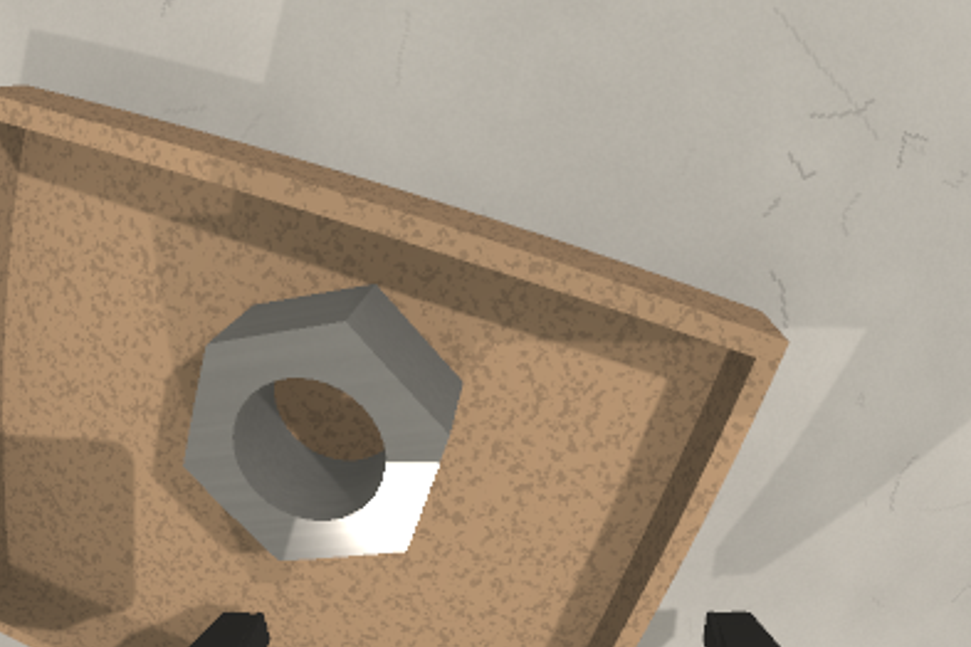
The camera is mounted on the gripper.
Relative to the gripper's fingertips, the nut is positioned 3 cm to the left, 3 cm up and 0 cm forward.
In the gripper's frame, the tray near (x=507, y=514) sits relative to its pointing line, up or down, at 2 cm up.
Depth-wise, along the approach, the tray lies in front of the fingers by 1 cm.
